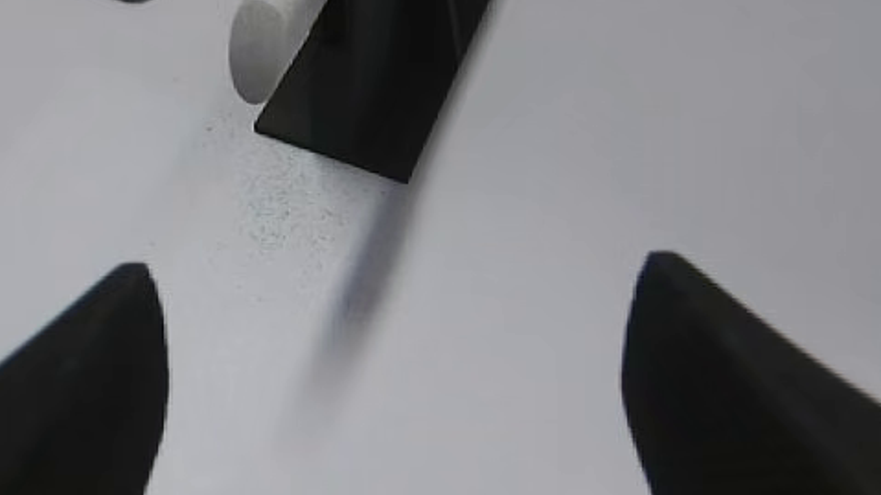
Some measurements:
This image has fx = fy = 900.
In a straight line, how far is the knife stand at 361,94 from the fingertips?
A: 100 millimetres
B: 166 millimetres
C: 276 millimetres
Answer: C: 276 millimetres
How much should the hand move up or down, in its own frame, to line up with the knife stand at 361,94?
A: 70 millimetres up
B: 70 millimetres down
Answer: B: 70 millimetres down
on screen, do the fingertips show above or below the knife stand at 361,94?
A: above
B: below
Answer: B: below
